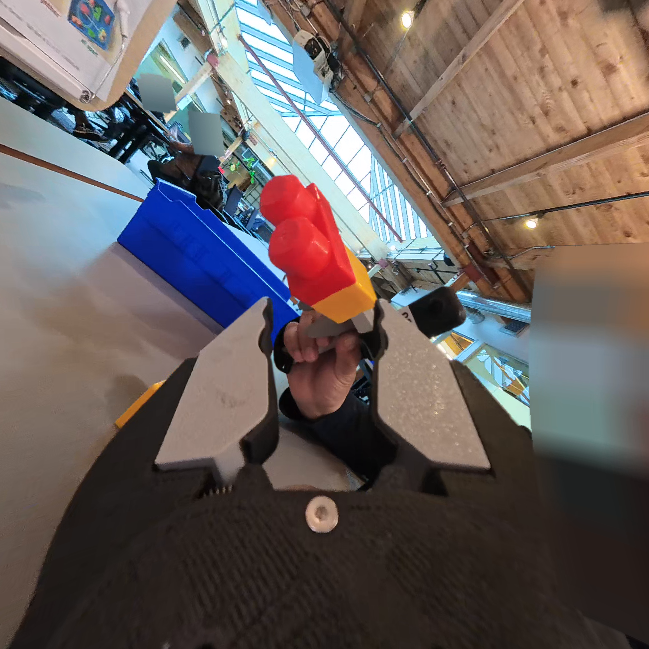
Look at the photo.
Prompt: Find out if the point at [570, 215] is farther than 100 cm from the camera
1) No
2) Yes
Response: 2

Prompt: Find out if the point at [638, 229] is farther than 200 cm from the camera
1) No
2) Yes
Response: 2

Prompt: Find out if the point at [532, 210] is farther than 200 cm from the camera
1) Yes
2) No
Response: 1

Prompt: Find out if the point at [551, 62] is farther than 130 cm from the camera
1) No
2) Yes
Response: 2

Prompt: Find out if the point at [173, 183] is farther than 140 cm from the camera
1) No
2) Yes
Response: 2

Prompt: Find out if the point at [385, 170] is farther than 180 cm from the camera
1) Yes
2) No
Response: 1

